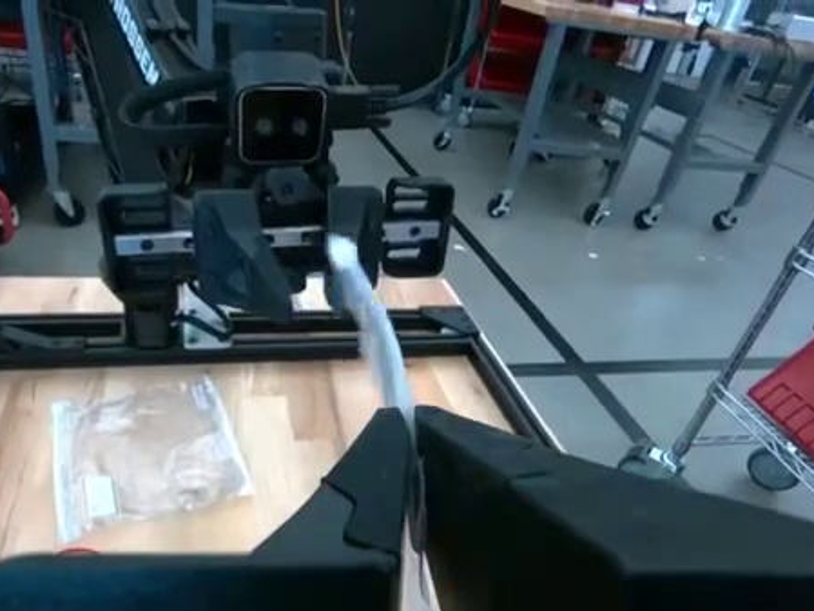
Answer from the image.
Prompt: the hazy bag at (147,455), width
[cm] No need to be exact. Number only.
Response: 15

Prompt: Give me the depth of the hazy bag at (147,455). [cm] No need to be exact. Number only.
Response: 52

